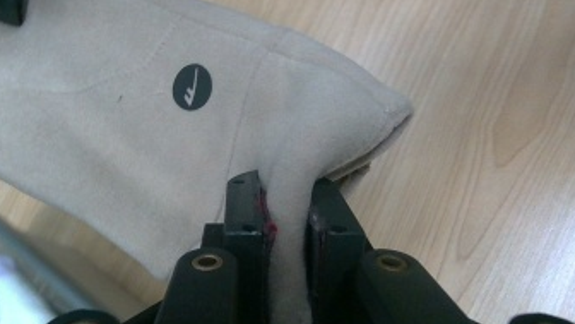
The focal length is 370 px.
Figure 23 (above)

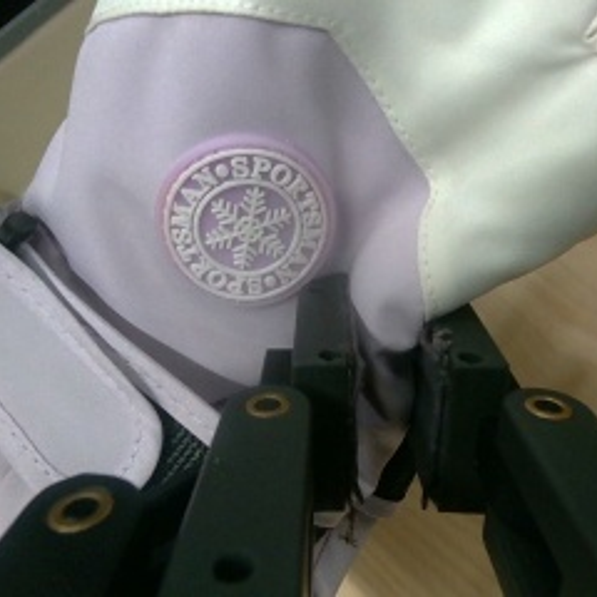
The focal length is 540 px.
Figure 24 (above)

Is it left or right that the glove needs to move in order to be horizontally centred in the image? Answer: Left.
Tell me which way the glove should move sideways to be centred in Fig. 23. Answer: Right.
